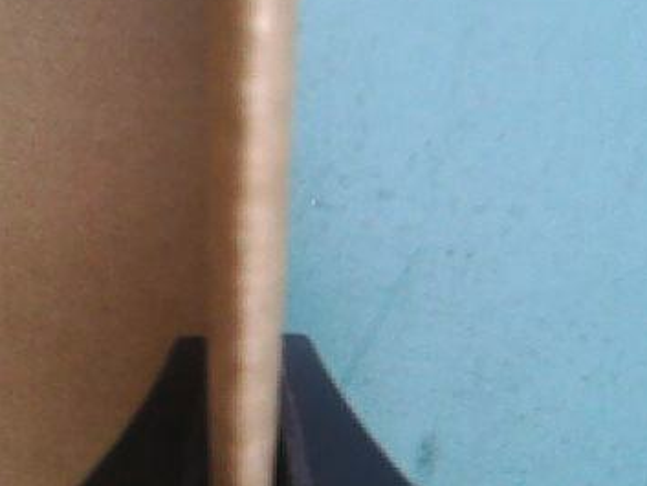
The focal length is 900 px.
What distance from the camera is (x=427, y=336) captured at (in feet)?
0.911

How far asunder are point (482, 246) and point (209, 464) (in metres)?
0.199

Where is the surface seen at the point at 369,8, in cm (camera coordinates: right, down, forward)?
(1.4, -7.0, 27.0)

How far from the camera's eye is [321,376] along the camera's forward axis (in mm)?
109

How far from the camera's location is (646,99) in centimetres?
28.4

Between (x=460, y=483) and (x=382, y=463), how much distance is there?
199mm

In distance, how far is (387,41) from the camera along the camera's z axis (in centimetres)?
27.1

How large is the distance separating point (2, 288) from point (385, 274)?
0.128m

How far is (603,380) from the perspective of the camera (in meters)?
0.286

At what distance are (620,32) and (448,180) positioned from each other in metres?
0.069

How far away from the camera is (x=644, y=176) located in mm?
285

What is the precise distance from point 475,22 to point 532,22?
0.057ft

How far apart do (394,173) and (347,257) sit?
0.029 metres

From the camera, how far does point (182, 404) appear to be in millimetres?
99

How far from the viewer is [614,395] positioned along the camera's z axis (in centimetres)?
28.7

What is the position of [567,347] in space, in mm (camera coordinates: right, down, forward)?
(72, 31, 284)

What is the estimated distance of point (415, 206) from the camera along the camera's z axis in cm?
27.5

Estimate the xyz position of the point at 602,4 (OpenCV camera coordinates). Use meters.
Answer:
(0.084, -0.072, 0.280)
